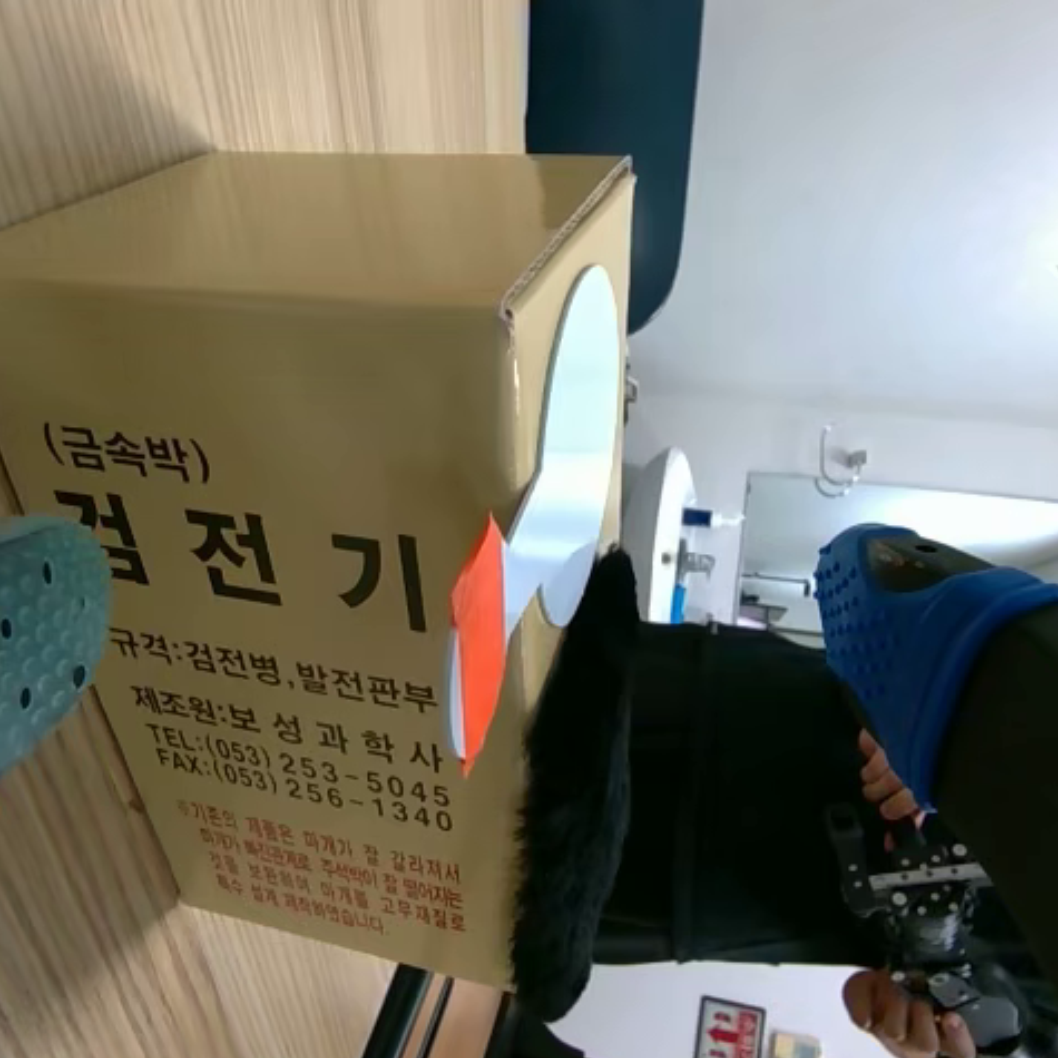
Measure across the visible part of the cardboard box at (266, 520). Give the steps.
True span ≈ 18.8 cm
Edge pixels: (249, 916), (282, 158)
Span in pixels = √((282 − 249)² + (916 − 158)²) = 759 px
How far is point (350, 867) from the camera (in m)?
0.20
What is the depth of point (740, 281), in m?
2.03
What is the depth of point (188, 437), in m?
0.14
